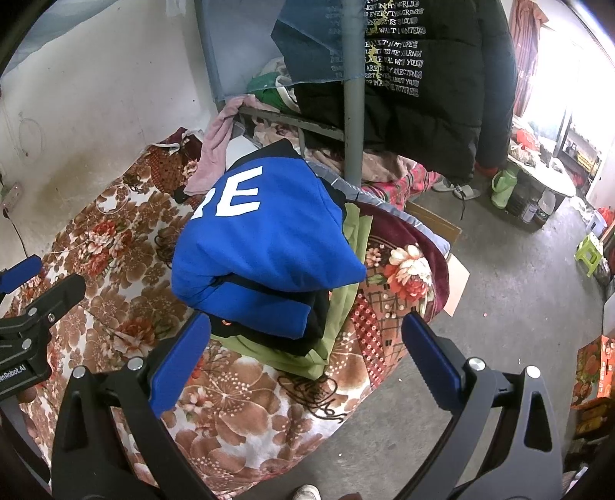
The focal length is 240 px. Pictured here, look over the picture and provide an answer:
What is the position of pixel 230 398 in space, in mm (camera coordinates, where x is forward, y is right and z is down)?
(379, -153, 299)

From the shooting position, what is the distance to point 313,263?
11.62 inches

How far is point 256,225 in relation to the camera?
12.53 inches

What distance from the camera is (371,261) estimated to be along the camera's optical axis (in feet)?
1.561

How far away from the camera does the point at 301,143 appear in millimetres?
749

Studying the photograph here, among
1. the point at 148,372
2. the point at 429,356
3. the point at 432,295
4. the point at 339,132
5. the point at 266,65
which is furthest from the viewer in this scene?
the point at 266,65

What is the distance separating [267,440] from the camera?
12.82 inches

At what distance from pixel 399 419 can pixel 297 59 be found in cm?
138.8

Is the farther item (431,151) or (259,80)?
(259,80)

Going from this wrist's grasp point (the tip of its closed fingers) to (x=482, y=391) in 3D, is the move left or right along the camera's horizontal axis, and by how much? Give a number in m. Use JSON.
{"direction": "right", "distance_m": 0.058}

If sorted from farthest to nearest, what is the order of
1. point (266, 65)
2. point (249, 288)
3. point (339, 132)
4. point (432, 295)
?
1. point (266, 65)
2. point (339, 132)
3. point (432, 295)
4. point (249, 288)

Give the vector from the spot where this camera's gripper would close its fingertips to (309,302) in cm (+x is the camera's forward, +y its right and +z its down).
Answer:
(19.1, 0.3, 4.0)

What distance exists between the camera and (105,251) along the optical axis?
706 millimetres

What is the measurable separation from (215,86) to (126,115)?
0.481m

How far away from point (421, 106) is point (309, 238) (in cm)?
39.6

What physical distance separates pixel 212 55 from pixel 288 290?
1.208 m

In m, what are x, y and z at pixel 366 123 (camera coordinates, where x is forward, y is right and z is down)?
(0.589, 0.168, -0.355)

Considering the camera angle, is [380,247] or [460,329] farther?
[460,329]

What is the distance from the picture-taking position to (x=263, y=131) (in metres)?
0.850

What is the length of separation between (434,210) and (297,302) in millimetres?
1557

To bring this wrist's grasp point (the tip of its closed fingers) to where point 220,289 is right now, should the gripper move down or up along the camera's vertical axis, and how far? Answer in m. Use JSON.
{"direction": "down", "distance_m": 0.027}

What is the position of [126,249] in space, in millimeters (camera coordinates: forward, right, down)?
(704, -687, 5)

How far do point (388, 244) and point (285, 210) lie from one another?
0.254 metres

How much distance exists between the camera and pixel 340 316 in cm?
42.2

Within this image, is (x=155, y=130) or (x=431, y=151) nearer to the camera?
(x=431, y=151)

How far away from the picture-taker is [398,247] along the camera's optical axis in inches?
18.80

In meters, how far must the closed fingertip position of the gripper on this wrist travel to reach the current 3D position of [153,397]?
0.092
